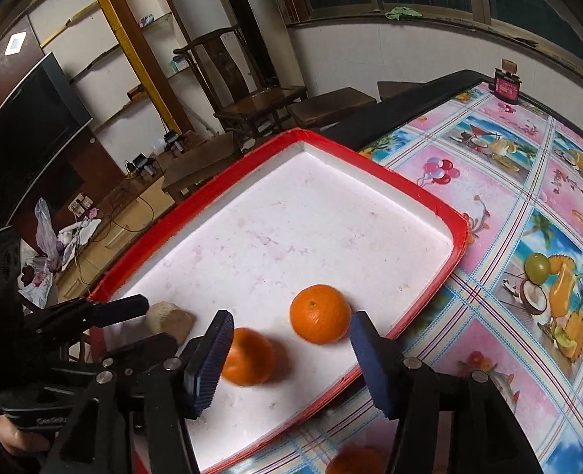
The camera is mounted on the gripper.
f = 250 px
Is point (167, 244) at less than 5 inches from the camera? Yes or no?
No.
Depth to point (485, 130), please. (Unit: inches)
9.8 inches.
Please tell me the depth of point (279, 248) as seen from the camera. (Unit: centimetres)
20.0 centimetres.
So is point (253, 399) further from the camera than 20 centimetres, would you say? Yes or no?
No.
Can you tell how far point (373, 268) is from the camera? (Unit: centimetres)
17.0 centimetres.
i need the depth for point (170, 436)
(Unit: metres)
0.040 metres.
